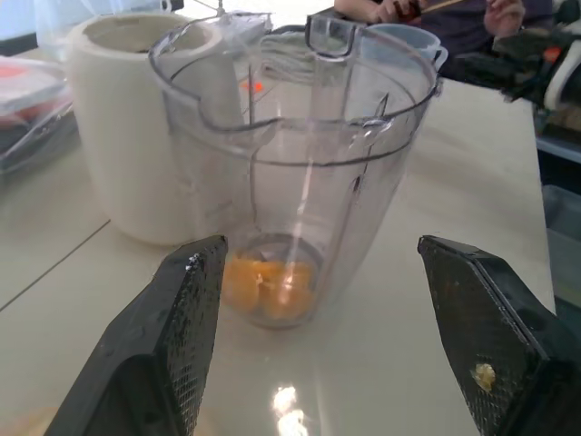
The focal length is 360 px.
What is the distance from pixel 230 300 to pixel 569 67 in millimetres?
345

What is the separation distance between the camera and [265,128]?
113 millimetres

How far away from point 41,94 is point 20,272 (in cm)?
19.0

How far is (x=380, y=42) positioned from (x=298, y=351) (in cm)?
20.3

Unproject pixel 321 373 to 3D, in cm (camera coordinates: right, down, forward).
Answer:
(2.3, 10.5, 24.0)

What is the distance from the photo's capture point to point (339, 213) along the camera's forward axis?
0.153 m

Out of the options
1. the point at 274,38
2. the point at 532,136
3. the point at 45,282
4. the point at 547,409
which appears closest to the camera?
the point at 547,409

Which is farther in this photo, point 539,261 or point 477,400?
point 539,261

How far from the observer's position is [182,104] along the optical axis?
12.4 cm

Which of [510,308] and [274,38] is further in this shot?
[274,38]

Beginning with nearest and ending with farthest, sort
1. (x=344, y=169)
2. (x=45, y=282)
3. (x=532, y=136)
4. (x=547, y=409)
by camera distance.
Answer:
1. (x=547, y=409)
2. (x=344, y=169)
3. (x=45, y=282)
4. (x=532, y=136)

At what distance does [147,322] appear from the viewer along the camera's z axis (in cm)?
6.1

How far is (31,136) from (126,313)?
35.1cm

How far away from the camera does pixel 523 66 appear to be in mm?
328

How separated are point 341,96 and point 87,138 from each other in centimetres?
18.2

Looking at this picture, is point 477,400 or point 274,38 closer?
point 477,400

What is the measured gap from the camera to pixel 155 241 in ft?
0.949

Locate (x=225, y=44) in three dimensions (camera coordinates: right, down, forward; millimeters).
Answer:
(-36, -100, 205)

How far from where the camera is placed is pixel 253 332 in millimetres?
257

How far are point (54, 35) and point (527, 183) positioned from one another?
69.2cm

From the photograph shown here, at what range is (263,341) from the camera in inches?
9.98

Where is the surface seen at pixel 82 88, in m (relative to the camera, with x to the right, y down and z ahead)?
(-0.134, -0.085, 0.231)
